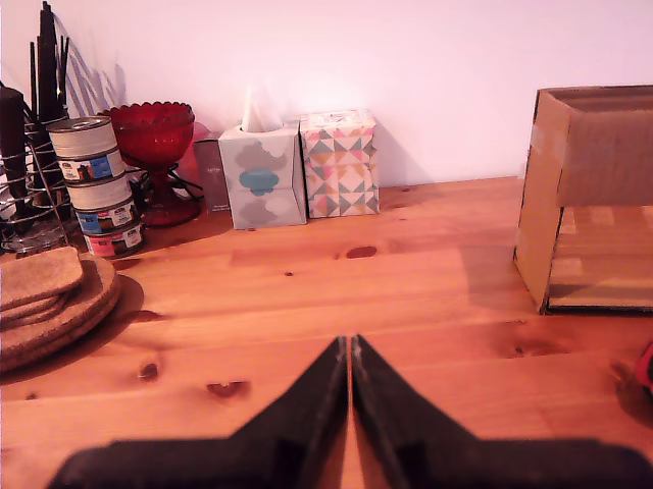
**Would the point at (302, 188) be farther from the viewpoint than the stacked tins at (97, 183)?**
Yes

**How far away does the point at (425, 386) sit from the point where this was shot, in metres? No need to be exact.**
Approx. 0.34 m

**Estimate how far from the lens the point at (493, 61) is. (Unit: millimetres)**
Approx. 660 mm

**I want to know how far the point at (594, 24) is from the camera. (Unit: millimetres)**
Approx. 639 mm

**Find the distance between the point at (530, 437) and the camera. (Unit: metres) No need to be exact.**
Approx. 0.29 m

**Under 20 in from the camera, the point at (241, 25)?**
No

